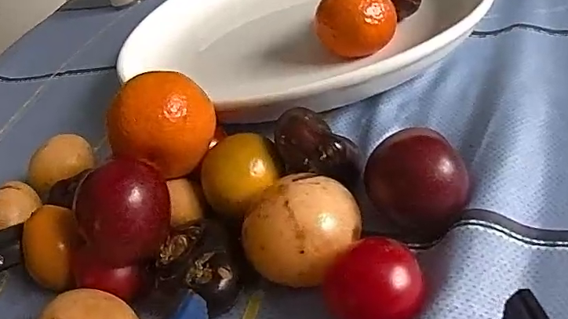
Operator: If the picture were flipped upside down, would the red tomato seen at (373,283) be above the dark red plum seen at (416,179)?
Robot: yes
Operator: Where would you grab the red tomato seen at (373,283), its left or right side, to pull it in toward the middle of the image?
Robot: left
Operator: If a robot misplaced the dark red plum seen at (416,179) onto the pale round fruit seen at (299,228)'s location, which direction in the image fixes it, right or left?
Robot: right
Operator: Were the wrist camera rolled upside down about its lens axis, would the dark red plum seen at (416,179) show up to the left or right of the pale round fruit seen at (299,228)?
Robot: left
